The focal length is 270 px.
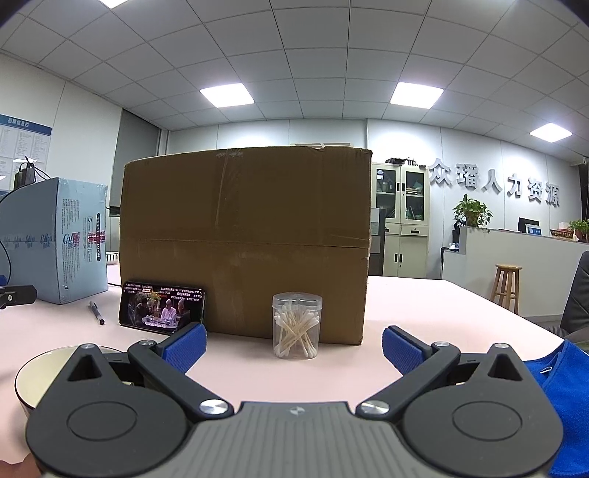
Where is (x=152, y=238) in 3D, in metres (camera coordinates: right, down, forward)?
(-0.233, -0.037, 0.406)

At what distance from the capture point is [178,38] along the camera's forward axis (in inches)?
68.02

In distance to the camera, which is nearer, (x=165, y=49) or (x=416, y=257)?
(x=165, y=49)

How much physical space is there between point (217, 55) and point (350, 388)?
3021 millimetres

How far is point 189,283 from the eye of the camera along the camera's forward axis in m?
0.41

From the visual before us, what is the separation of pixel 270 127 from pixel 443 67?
9.228 feet

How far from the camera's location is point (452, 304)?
0.60m

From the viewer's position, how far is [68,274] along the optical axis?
0.46m

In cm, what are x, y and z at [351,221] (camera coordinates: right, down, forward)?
(7.6, -5.4, 36.3)

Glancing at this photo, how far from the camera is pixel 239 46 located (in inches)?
78.99

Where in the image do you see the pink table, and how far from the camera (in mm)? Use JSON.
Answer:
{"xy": [423, 305], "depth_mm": 594}

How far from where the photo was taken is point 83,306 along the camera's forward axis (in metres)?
0.46

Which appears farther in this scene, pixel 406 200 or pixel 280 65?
pixel 406 200

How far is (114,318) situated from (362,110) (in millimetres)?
4033

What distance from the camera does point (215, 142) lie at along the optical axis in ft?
13.76

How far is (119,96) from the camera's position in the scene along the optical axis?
8.615 ft

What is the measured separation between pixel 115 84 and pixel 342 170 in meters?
3.59

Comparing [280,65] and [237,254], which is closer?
[237,254]
